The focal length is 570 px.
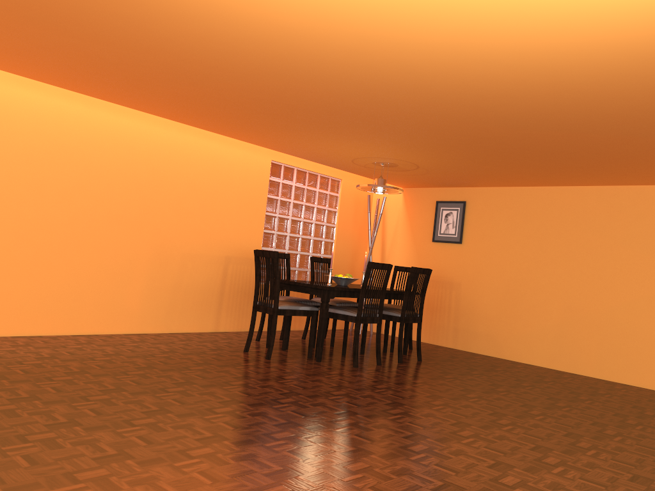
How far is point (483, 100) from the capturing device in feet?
9.95

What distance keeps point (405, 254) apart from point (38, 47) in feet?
14.5

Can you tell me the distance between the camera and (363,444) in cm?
243

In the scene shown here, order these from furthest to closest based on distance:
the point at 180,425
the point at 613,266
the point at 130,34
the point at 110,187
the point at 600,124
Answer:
the point at 613,266 → the point at 110,187 → the point at 600,124 → the point at 130,34 → the point at 180,425

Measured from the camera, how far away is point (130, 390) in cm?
290

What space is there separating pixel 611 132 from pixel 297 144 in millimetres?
2376

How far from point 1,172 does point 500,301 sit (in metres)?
4.47

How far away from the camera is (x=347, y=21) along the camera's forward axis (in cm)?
224

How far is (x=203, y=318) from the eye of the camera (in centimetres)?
518

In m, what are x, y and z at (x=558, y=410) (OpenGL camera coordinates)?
(1.44, -1.03, -3.53)

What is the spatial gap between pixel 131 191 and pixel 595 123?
3410 millimetres

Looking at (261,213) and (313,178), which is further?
(313,178)

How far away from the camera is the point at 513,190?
18.6 feet

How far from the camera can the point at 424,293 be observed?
4885 mm

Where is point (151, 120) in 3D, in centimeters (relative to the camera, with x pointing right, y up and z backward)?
(-145, 103, -469)

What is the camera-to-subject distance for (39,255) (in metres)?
4.11

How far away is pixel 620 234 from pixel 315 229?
2.97m

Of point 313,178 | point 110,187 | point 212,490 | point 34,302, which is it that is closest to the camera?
point 212,490

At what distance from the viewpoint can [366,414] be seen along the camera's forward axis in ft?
9.61

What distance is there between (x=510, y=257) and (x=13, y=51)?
4.51 meters

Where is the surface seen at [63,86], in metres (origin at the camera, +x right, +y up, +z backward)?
(-1.73, 1.04, -3.70)

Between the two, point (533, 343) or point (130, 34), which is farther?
point (533, 343)
